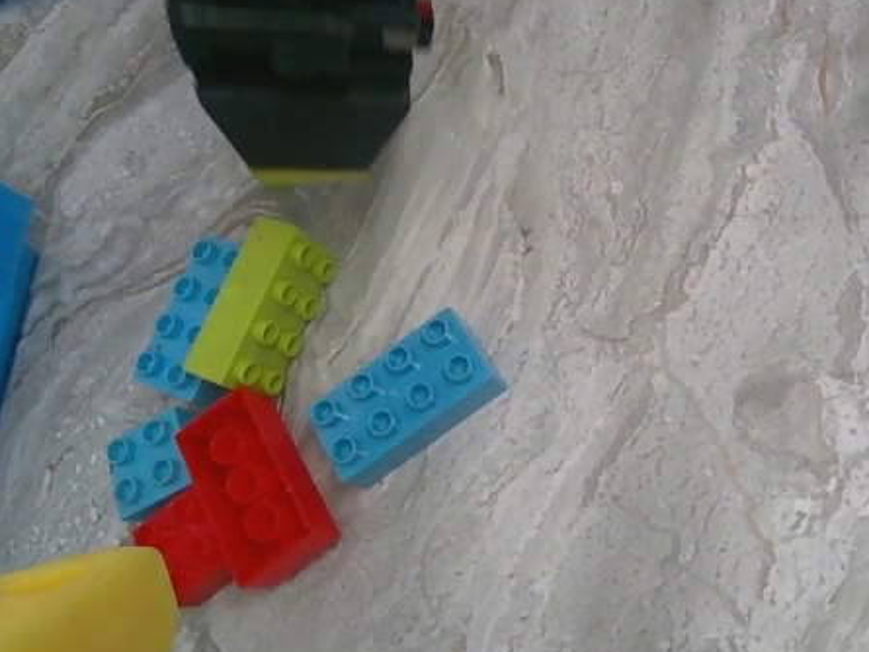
Starting at the red lego @ 266,508 in the picture, which horizontal direction leads away from the light blue brick @ 436,377, left or right? left
To separate the red lego @ 266,508 from the light blue brick @ 436,377 by inserting the gripper between them, on which side of the light blue brick @ 436,377 does it enter in the image, right or left? left
